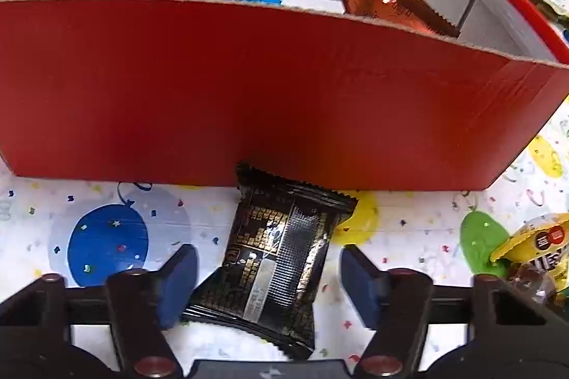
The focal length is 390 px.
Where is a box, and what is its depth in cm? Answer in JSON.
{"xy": [85, 82], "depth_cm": 12.7}
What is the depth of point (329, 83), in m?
0.133
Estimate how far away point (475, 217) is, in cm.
20.8
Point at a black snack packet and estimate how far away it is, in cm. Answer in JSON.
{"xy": [263, 290], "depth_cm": 14.5}
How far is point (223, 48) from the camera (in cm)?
11.9
